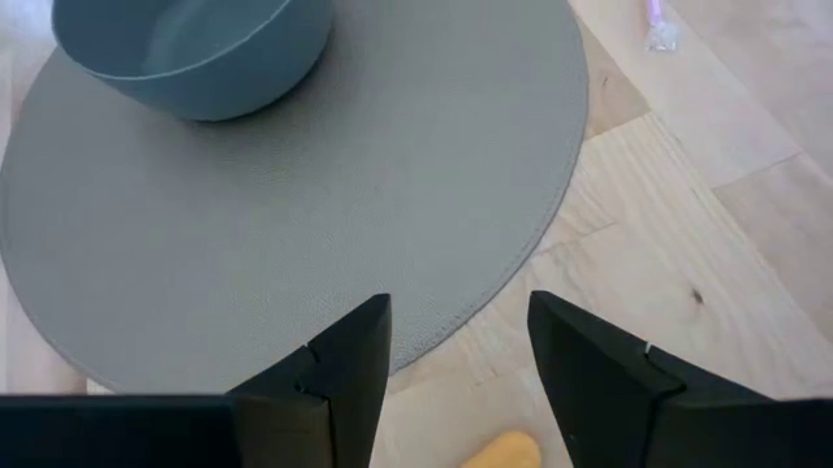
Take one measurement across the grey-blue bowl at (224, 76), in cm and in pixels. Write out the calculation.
Actual span: about 13.1 cm
Edges: (73, 60), (315, 60)
Span in pixels = 315 - 73 = 242 px
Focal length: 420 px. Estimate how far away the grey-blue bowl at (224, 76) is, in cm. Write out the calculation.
Depth = focal length * actual span / span in pixels = 420 * 13.1 / 242 = 22.7 cm
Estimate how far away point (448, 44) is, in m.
0.26
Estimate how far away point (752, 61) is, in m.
0.22
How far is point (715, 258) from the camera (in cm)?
19.1
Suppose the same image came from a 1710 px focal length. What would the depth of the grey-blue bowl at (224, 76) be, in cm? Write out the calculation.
Depth = focal length * actual span / span in pixels = 1710 * 13.1 / 242 = 92.6 cm
